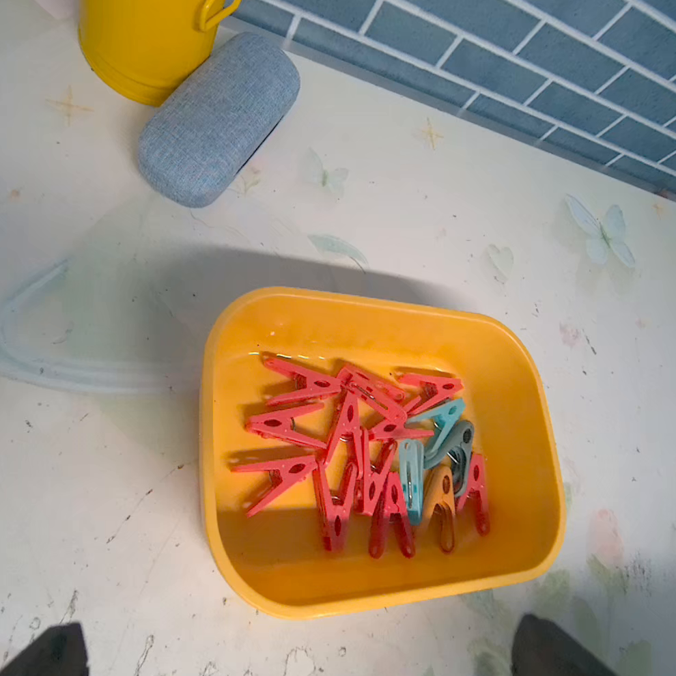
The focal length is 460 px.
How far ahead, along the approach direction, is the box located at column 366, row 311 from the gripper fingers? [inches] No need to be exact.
approximately 9 in
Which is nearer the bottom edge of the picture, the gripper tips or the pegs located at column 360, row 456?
the gripper tips
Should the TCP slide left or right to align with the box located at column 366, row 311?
right
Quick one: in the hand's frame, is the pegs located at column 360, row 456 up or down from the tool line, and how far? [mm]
down 108 mm
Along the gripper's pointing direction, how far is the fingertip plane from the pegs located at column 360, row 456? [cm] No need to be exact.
approximately 19 cm
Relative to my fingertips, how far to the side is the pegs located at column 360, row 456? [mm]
right 42 mm
